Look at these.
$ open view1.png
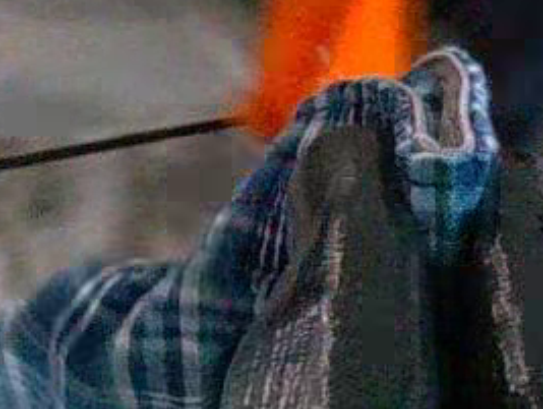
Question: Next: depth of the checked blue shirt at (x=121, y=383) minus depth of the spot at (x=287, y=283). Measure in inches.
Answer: 2.3

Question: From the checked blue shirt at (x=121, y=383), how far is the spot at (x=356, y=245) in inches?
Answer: 2.8

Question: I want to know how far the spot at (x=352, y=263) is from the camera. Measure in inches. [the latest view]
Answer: 2.7

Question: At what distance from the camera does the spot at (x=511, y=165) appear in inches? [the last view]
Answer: 3.3

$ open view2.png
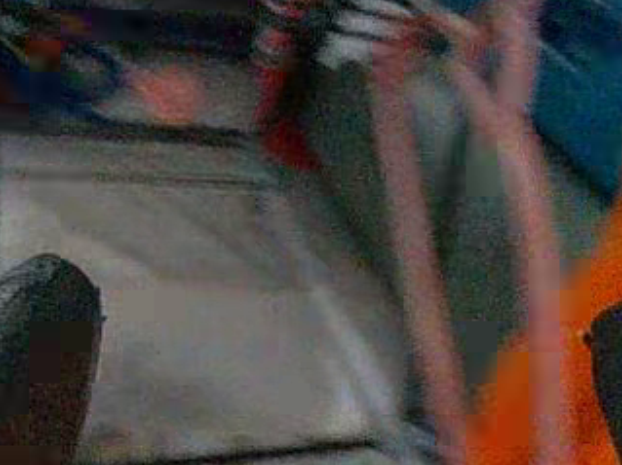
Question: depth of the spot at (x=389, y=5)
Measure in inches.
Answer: 47.5

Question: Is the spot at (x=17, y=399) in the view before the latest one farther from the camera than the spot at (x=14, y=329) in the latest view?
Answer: Yes

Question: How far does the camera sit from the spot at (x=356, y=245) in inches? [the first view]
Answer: 2.7

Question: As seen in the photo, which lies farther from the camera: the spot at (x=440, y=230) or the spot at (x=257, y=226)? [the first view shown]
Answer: spot at (x=257, y=226)

